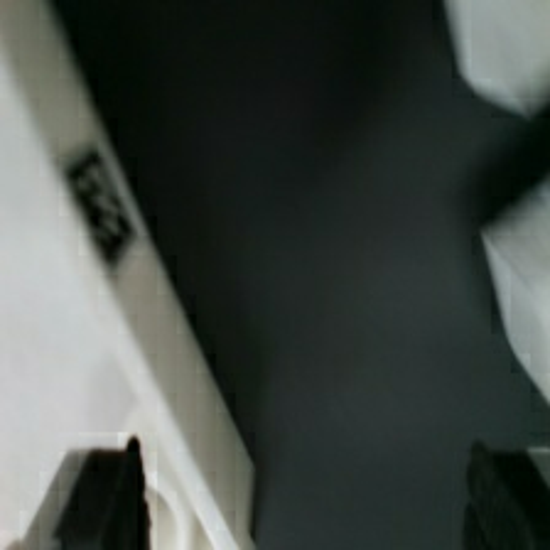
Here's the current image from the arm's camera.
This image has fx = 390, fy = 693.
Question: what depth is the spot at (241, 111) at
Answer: Roughly 5.0 inches

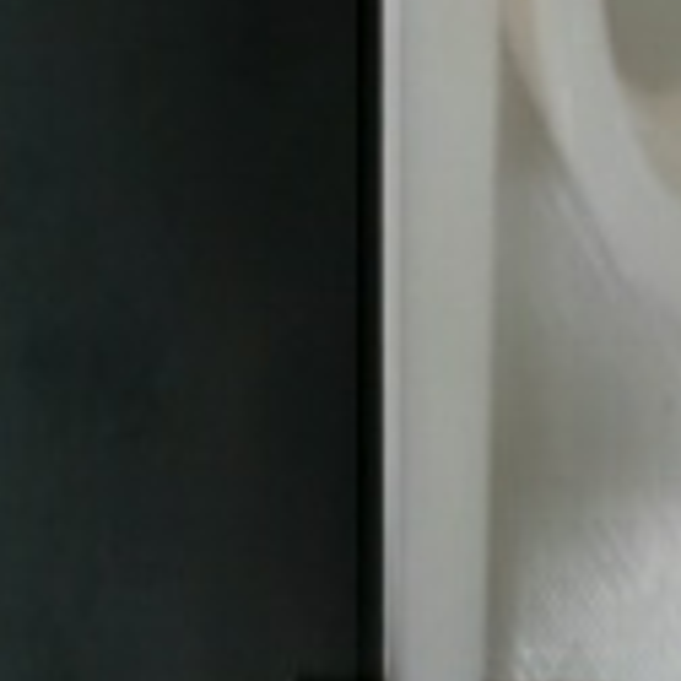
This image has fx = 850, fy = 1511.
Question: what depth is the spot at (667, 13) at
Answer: Roughly 2.9 inches

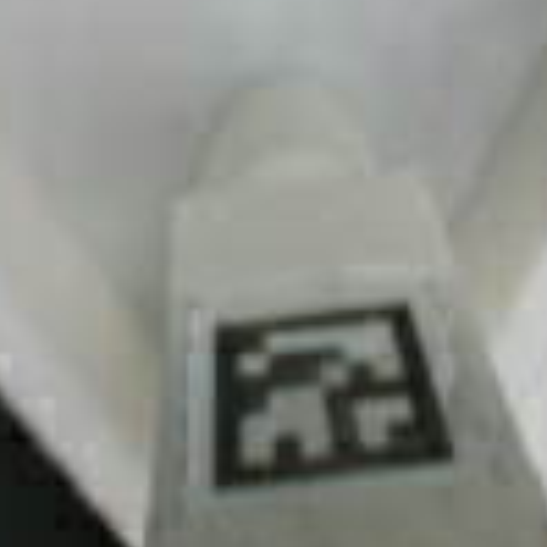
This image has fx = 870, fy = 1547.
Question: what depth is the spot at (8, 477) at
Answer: Roughly 5.8 inches

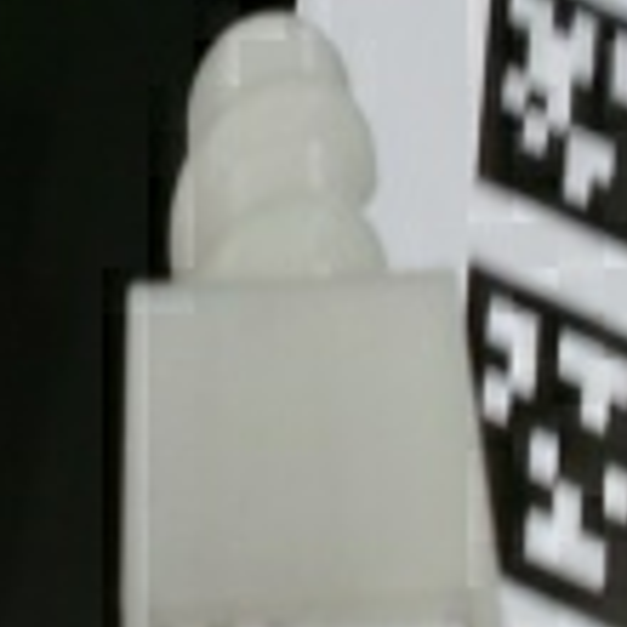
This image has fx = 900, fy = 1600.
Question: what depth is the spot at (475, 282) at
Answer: Roughly 9.1 inches

